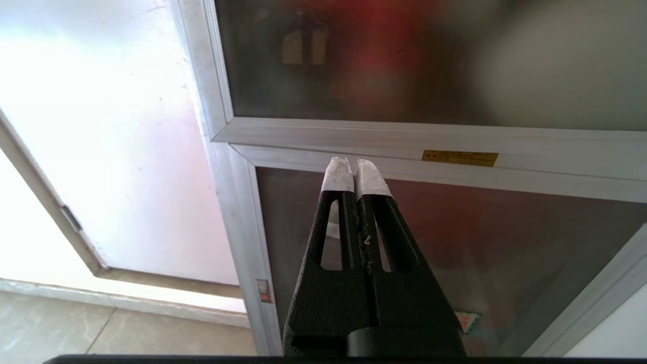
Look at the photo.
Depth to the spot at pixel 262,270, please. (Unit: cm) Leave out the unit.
61.5

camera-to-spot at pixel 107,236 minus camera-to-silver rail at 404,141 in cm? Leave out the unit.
61.8

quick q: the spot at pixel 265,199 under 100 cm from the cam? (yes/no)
Yes

